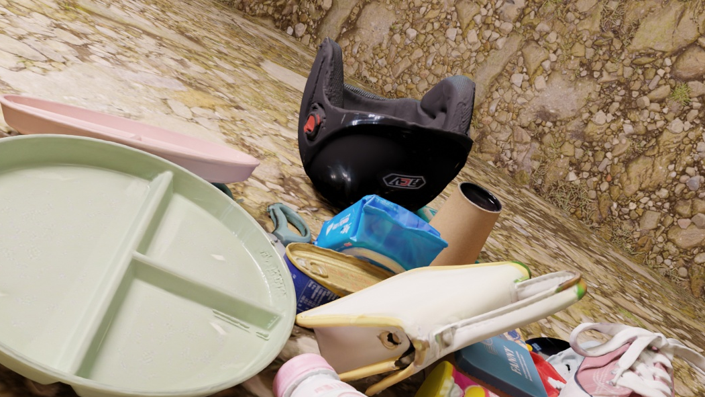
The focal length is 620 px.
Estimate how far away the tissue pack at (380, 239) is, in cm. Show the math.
Opposite edges: (327, 220), (435, 258)
Physical size: about 11.7 cm
Size in pixels = sqrt((435 - 327)^2 + (258 - 220)^2) = 114 px
Distance = focal length * physical size / size in pixels = 620 * 11.7 / 114 = 63.6 cm
